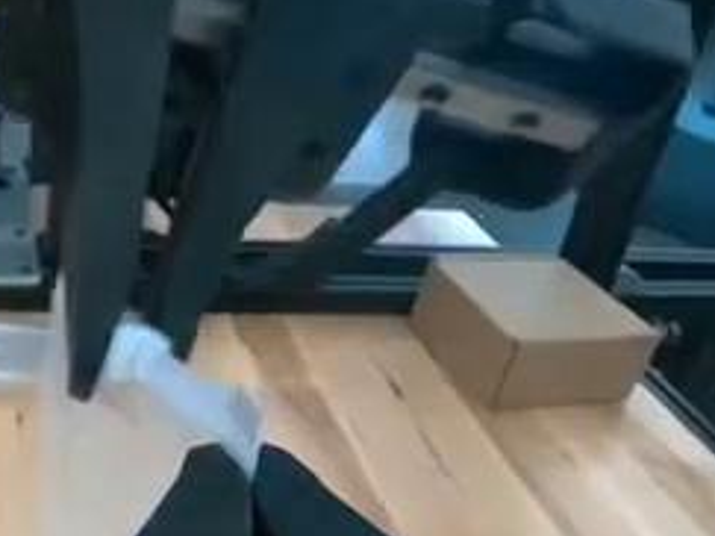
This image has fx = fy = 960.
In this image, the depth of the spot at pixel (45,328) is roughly 57.3 centimeters.
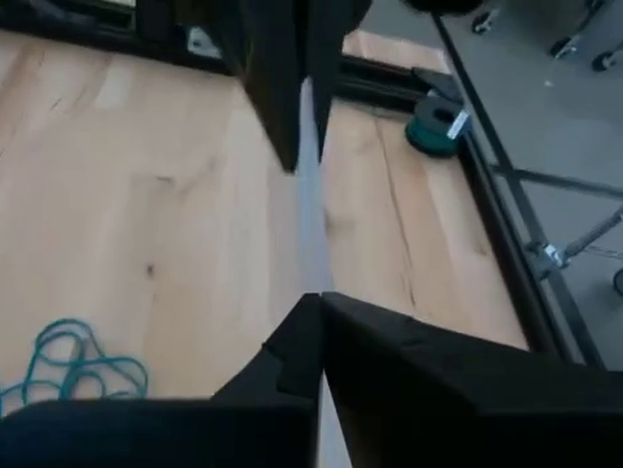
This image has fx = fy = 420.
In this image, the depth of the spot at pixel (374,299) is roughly 35.3 centimeters.
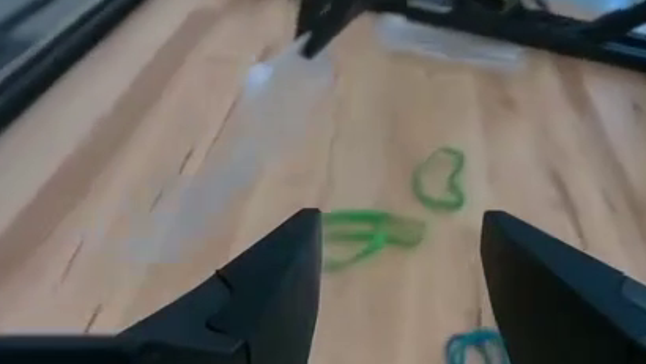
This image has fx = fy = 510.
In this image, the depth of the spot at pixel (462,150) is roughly 43.2 centimeters.
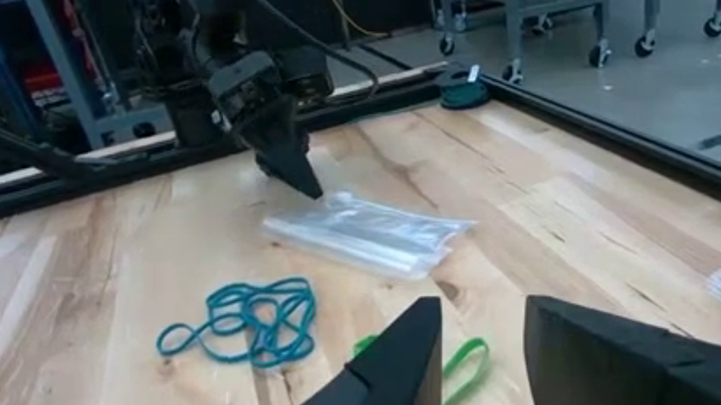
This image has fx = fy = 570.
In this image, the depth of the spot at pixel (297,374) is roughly 33.6 centimeters.
